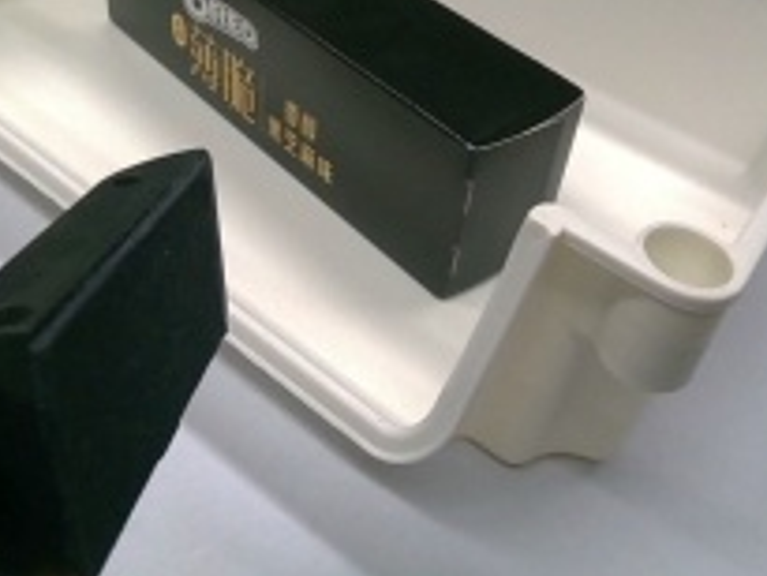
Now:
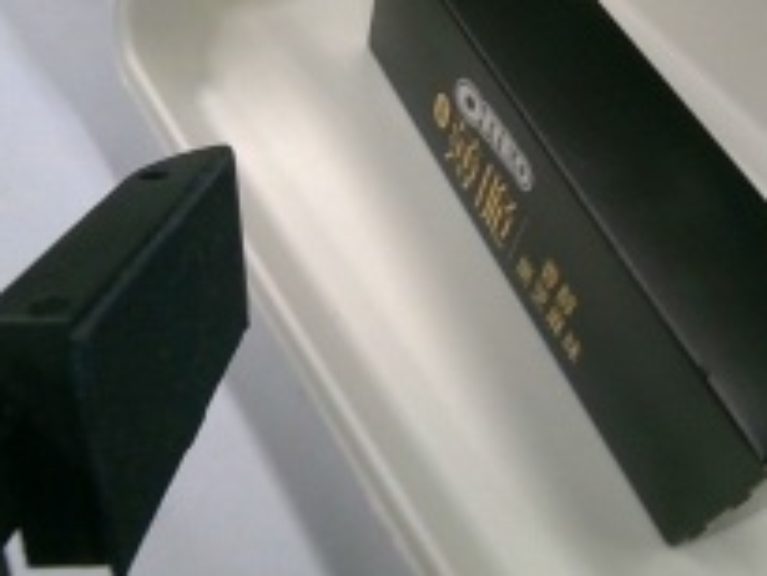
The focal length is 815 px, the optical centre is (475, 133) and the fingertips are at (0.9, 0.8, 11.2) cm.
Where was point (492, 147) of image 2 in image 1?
[222, 31]
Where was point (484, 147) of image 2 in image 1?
[217, 36]
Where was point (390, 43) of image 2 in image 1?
out of view
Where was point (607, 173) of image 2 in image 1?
[316, 6]
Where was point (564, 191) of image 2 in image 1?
[285, 27]
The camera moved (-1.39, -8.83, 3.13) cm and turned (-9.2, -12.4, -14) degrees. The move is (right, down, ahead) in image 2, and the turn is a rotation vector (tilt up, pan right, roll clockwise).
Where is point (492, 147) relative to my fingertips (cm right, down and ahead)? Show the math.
In image 1: (222, 31)
Lens distortion: small
Corrected for the turn = (222, 31) rotated by (9.2, 12.4, 14) degrees = (446, -136)
Parallax in y = -136 - 147 = -283 px
Pixels from centre = -136 - 133 = -269 px
Depth = (focal length · move down - pixels from centre · move ahead) / parallax = (815 · (-8.83) - (-269) · 3.13) / (-283) = (-7196.45 - (-841.97)) / (-283) = -6354.48 / (-283) = 22.5 cm
Right of the camera = (x - centre x) · depth / focal length = (492 - 475) · 22.5 / 815 = 0.5 cm
Down from the camera = (y - centre y) · depth / focal length = (147 - 133) · 22.5 / 815 = 0.4 cm
Offset = (right, down, depth) - fingertips = (0.5, 0.4, 22.5) - (0.9, 0.8, 11.2) = (-0.4, -0.4, 11.3) cm
Between the fingers? no
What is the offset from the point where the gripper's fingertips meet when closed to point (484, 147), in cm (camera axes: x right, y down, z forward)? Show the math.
In image 1: (217, 36)
Lens distortion: small
Corrected for the turn = (217, 36) rotated by (9.2, 12.4, 14) degrees = (441, -132)
Parallax in y = -132 - 147 = -279 px
Pixels from centre = -132 - 133 = -265 px
Depth = (focal length · move down - pixels from centre · move ahead) / parallax = (815 · (-8.83) - (-265) · 3.13) / (-279) = (-7196.45 - (-829.45)) / (-279) = -6367 / (-279) = 22.8 cm
Right of the camera = (x - centre x) · depth / focal length = (484 - 475) · 22.8 / 815 = 0.3 cm
Down from the camera = (y - centre y) · depth / focal length = (147 - 133) · 22.8 / 815 = 0.4 cm
Offset = (right, down, depth) - fingertips = (0.3, 0.4, 22.8) - (0.9, 0.8, 11.2) = (-0.6, -0.4, 11.6) cm
Between the fingers? no
